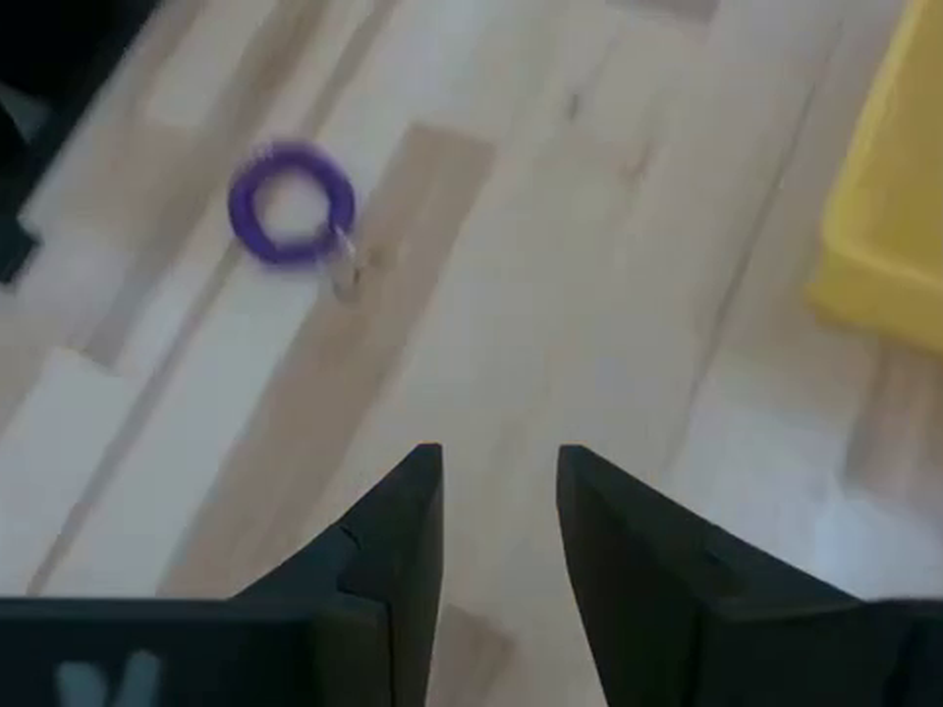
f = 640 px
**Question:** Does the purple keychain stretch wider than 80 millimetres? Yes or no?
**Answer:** No.

